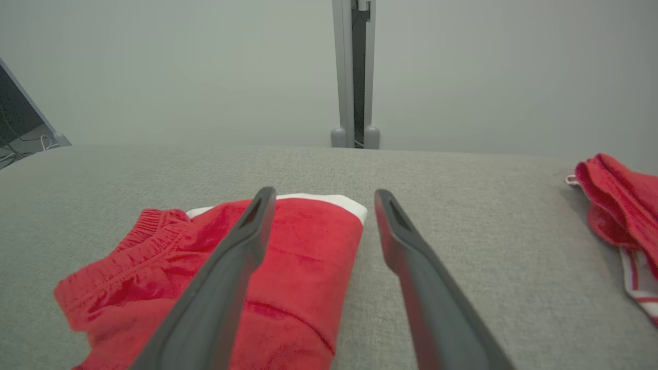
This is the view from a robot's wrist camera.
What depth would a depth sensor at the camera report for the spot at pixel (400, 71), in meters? 0.534 m from the camera.
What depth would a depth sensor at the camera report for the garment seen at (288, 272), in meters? 0.135 m from the camera.
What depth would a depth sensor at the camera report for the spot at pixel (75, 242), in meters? 0.232 m from the camera.
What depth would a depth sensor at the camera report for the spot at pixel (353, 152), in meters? 0.339 m from the camera.
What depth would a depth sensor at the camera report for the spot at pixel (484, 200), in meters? 0.238 m from the camera.
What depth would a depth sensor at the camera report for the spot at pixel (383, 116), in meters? 0.604 m from the camera.
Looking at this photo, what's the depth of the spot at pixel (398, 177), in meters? The depth is 0.280 m.
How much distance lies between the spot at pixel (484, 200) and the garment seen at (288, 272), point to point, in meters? ~0.201 m
